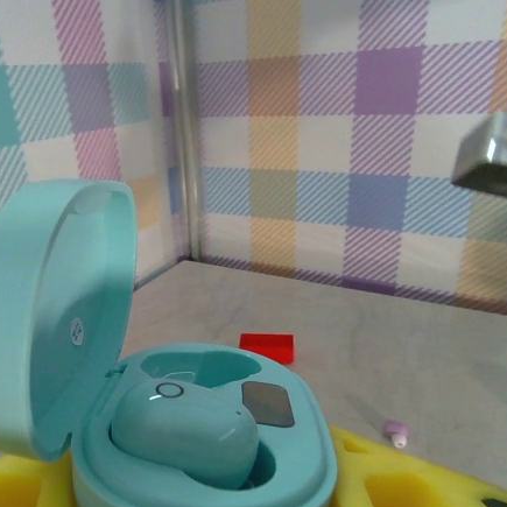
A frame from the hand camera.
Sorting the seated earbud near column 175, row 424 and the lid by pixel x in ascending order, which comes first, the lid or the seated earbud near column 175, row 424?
the lid
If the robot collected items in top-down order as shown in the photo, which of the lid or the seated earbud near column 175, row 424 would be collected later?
the seated earbud
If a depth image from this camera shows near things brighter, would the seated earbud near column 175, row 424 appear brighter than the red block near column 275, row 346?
yes
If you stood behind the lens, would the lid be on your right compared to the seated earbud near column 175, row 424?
no
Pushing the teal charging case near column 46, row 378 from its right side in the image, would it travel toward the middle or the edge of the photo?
the edge
